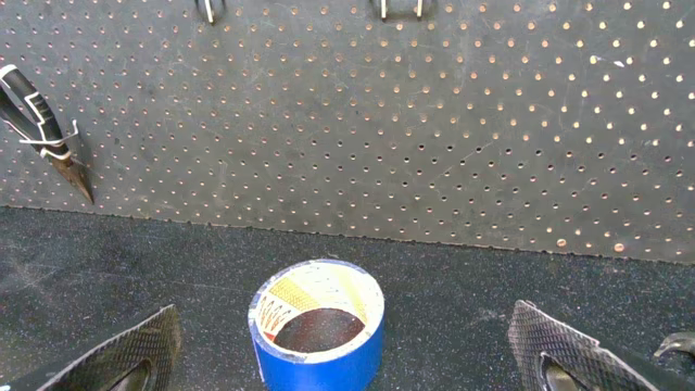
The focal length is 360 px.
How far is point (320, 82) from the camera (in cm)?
32.2
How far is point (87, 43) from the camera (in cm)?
34.8
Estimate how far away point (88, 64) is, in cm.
35.6
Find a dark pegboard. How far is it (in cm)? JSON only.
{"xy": [479, 125], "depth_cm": 31.3}
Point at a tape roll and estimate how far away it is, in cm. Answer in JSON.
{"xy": [317, 304], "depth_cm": 28.6}
